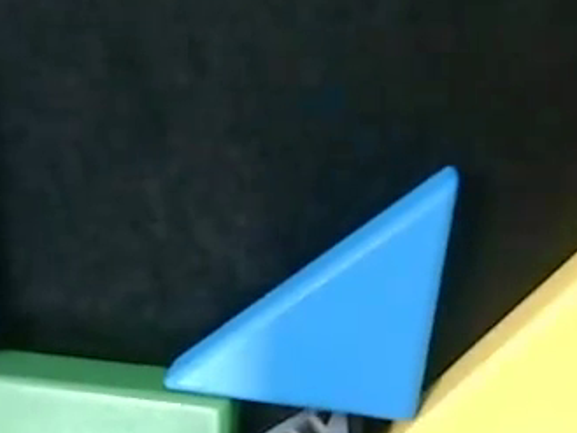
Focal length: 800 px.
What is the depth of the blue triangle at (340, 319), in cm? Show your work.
True size ≈ 2.4 cm
Endpoints: (303, 267), (410, 416)
Size in pixels = √((410 − 303)² + (416 − 267)²) = 183 px
Depth = focal length × true size ÷ size in pixels = 800 × 2.4 ÷ 183 = 10.5 cm
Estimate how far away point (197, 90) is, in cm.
9.5
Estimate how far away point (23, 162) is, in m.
0.099
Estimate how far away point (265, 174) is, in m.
0.099
